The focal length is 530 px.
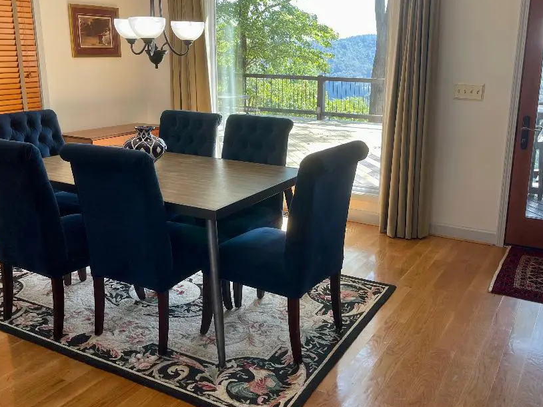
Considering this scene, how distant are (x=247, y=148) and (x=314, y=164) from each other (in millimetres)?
1420

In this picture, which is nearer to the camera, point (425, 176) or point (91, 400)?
point (91, 400)

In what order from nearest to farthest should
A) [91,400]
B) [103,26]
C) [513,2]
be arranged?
[91,400]
[513,2]
[103,26]

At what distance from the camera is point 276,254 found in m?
2.46

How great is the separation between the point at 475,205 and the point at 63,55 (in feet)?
12.0

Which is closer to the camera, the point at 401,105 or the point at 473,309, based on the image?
the point at 473,309

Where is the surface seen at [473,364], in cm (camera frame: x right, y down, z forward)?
(95, 76, 252)

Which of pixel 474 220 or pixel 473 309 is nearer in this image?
pixel 473 309

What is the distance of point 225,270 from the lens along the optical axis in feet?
8.33

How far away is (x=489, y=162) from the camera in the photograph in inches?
157

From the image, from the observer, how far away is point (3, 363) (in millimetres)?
2548

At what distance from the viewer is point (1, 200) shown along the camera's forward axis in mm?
2606

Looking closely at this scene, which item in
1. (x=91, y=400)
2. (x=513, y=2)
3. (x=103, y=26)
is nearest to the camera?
(x=91, y=400)

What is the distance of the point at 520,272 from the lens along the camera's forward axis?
11.7 feet

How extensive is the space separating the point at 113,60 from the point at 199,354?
3424mm

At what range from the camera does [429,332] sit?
2816mm

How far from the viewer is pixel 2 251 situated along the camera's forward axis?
2.76m

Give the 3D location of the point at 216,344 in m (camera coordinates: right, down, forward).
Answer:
(-0.27, 0.69, 2.62)

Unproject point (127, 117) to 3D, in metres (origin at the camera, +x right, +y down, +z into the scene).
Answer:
(-1.44, -0.86, 5.32)

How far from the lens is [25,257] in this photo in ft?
8.76

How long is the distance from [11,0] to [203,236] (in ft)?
9.15

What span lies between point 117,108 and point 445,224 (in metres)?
3.24

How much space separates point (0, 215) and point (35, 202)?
322 millimetres
